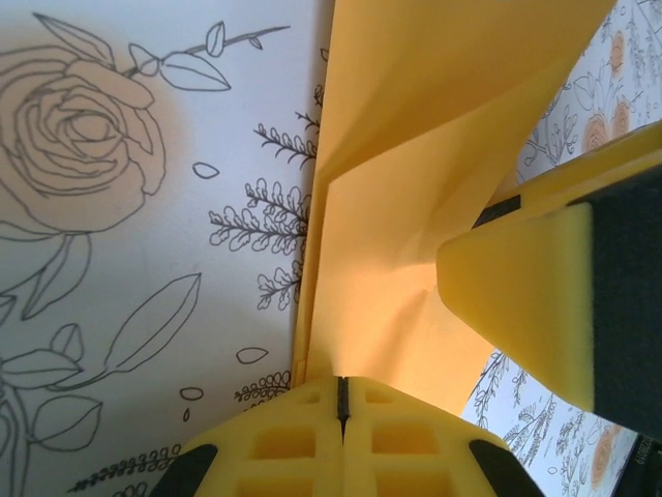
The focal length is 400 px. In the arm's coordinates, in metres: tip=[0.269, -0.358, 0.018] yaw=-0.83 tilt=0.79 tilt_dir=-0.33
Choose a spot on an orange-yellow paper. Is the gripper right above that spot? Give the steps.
Orange-yellow paper: pixel (440, 85)
Going straight down, the gripper lands at: (331, 391)
Offset right in the image ≈ 0.036 m
Offset up in the image ≈ 0.076 m
Image right, in the arm's axes = (cos(yaw), sin(yaw)) = (cos(-0.83), sin(-0.83)) = (0.675, -0.738)
Image up, in the arm's axes = (-sin(yaw), cos(yaw)) = (0.738, 0.675)
Move = offset right * image right + offset up * image up = 0.036 * (0.675, -0.738) + 0.076 * (0.738, 0.675) = (0.080, 0.025) m
Target = tip + move = (0.269, -0.358) + (0.080, 0.025) = (0.349, -0.333) m
Length of the move = sqrt(0.080^2 + 0.025^2) = 0.084 m
Lined up (within 0.02 m)? 0.084 >= 0.02, so no
